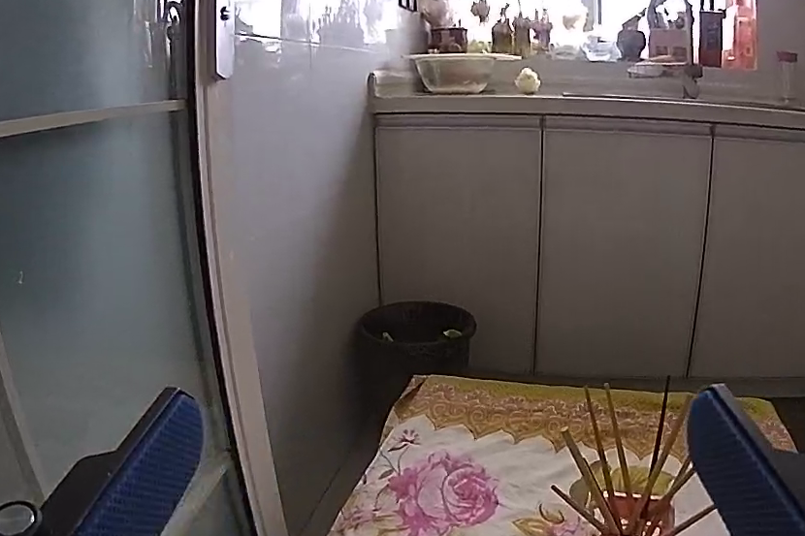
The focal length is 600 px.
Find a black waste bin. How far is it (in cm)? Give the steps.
Pixel: (440, 346)
Edges: (361, 367), (469, 355)
Apparent span = sqrt((469 - 361)^2 + (367 - 355)^2) = 109 px
True span: about 23.7 cm
Depth = focal length * true span / apparent span = 600 * 23.7 / 109 = 130.5 cm
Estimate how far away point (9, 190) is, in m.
0.293
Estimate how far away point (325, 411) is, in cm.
116.9
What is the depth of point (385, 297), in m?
1.522
